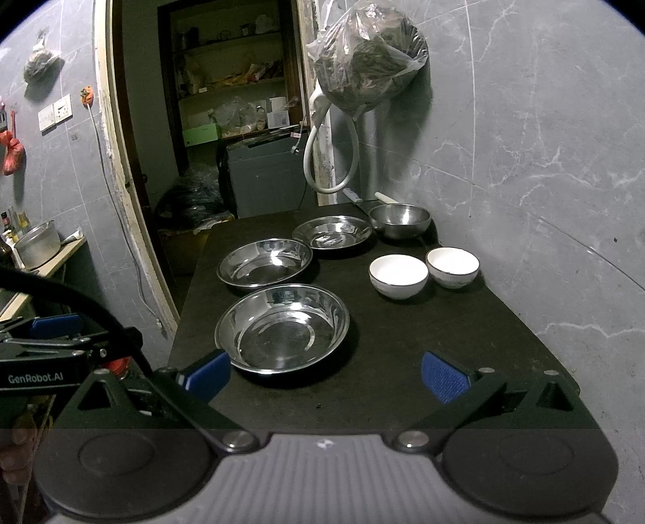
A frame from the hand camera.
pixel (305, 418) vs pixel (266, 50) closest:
pixel (305, 418)
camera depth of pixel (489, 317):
37.1 centimeters
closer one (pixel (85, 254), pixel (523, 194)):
pixel (523, 194)
